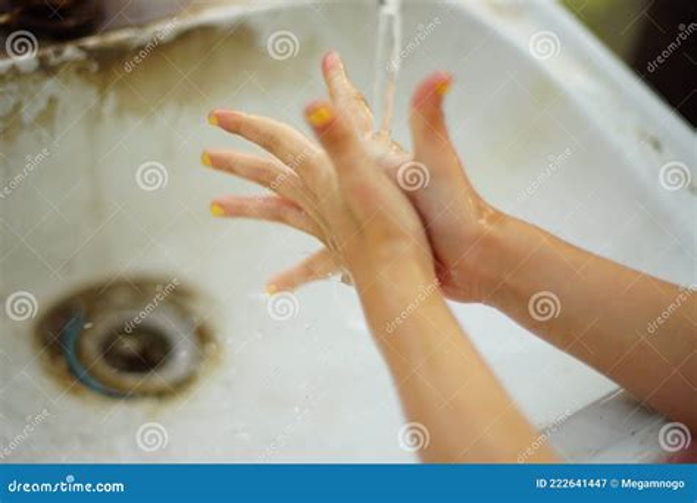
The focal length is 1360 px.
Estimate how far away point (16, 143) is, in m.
0.634
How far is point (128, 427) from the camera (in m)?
0.645
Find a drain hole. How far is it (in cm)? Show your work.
Position in the image: (128, 339)
Edges: (38, 340), (211, 336)
Size in pixels = √((211 − 38)² + (340 − 336)²) = 173 px
True size ≈ 8.5 cm
Depth = focal length × true size ÷ size in pixels = 1360 × 8.5 ÷ 173 = 66.8 cm
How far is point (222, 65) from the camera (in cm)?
66.1
